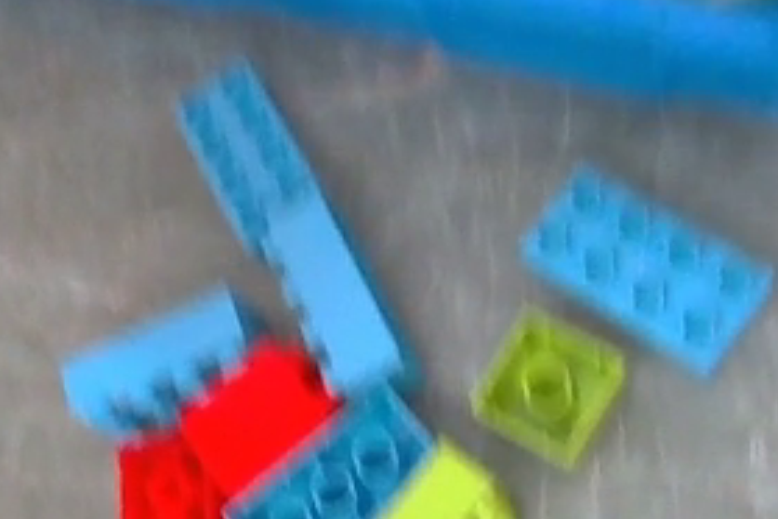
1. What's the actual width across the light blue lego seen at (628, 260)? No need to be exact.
around 3 centimeters
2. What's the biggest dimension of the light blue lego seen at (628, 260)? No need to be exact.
around 6 centimeters
